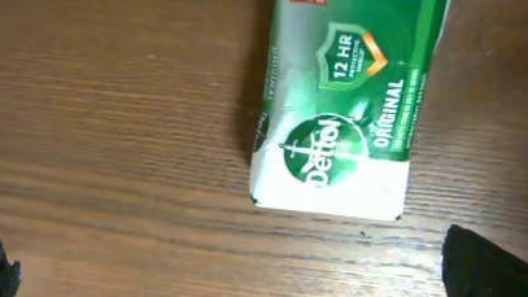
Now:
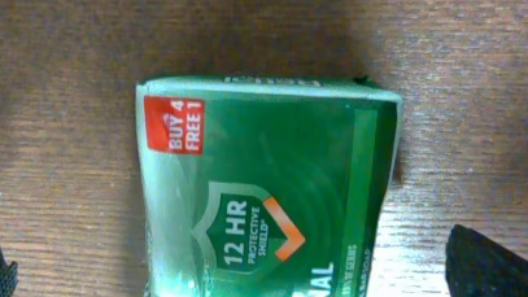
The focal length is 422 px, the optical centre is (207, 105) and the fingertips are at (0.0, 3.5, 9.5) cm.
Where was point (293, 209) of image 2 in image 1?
[381, 41]
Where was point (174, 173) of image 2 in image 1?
[306, 16]
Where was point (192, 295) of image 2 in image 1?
[309, 100]
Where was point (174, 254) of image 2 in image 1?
[301, 70]
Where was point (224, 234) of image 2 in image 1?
[335, 56]
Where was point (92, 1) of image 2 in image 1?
out of view
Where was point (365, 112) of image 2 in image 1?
out of view
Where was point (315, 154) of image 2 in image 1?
[399, 8]
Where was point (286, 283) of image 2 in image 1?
[371, 92]
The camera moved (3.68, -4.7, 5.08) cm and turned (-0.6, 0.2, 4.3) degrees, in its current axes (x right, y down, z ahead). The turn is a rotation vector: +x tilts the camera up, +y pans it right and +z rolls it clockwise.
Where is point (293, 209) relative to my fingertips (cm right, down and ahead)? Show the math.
Same point in image 1: (381, 41)
Lens distortion: small
Without the rotation = (381, 41) rotated by (0.6, -0.2, -4.3) degrees = (374, 24)
Parallax in y = 24 - 209 = -185 px
Pixels from centre = 24 - 105 = -81 px
Depth = (focal length * move down - pixels from centre * move ahead) / parallax = (422 * (-4.7) - (-81) * 5.08) / (-185) = (-1983.4 - (-411.48)) / (-185) = -1571.92 / (-185) = 8.5 cm
Right of the camera = (x - centre x) * depth / focal length = (293 - 207) * 8.5 / 422 = 1.7 cm
Down from the camera = (y - centre y) * depth / focal length = (209 - 105) * 8.5 / 422 = 2.1 cm
From the fingertips = (right, down, depth) - fingertips = (1.7, 2.1, 8.5) - (0.0, 3.5, 9.5) = (1.7, -1.4, -1.0) cm
Between the fingers? maybe
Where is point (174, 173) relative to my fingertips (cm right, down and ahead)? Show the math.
Same point in image 1: (306, 16)
Lens distortion: small
Without the rotation = (306, 16) rotated by (0.6, -0.2, -4.3) degrees = (298, 4)
Parallax in y = 4 - 173 = -169 px
Pixels from centre = 4 - 105 = -101 px
Depth = (focal length * move down - pixels from centre * move ahead) / parallax = (422 * (-4.7) - (-101) * 5.08) / (-169) = (-1983.4 - (-513.08)) / (-169) = -1470.32 / (-169) = 8.7 cm
Right of the camera = (x - centre x) * depth / focal length = (174 - 207) * 8.7 / 422 = -0.7 cm
Down from the camera = (y - centre y) * depth / focal length = (173 - 105) * 8.7 / 422 = 1.4 cm
From the fingertips = (right, down, depth) - fingertips = (-0.7, 1.4, 8.7) - (0.0, 3.5, 9.5) = (-0.7, -2.1, -0.8) cm
Between the fingers? no
